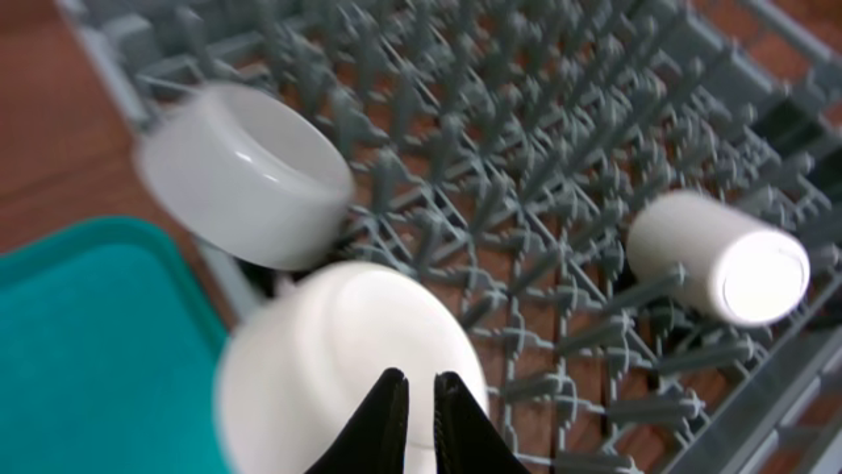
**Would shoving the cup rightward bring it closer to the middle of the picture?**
yes

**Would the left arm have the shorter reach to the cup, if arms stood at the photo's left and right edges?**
yes

